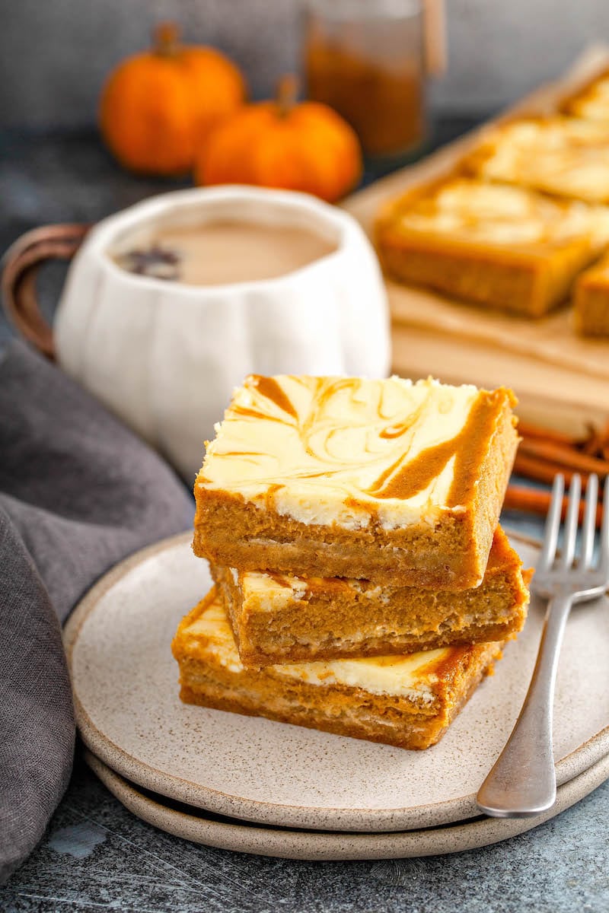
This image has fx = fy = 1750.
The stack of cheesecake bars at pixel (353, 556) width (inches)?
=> approximately 2.9 in
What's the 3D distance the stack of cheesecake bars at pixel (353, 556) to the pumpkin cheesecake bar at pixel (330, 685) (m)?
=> approximately 0.030 m
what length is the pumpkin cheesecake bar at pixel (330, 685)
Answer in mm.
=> approximately 62 mm
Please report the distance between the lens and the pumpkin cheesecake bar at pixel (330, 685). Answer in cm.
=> approximately 37.9 cm
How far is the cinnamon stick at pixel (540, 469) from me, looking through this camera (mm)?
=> approximately 485 mm
